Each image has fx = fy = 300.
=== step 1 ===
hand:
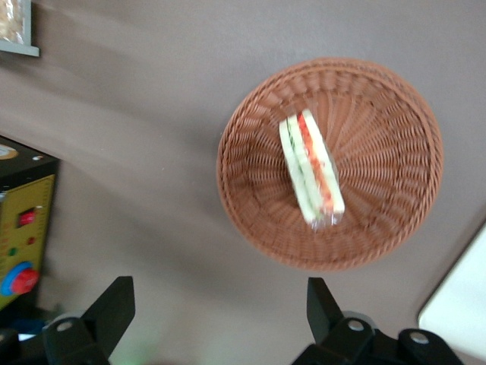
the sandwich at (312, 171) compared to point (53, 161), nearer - the sandwich at (312, 171)
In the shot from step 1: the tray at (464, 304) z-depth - 19 inches
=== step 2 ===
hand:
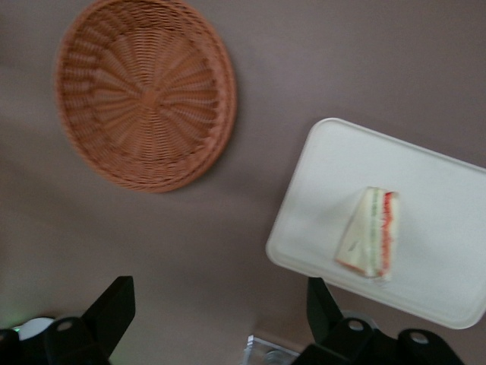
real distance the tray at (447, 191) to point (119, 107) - 22 inches
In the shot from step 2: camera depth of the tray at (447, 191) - 18 inches
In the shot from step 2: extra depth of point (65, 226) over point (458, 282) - 3 inches
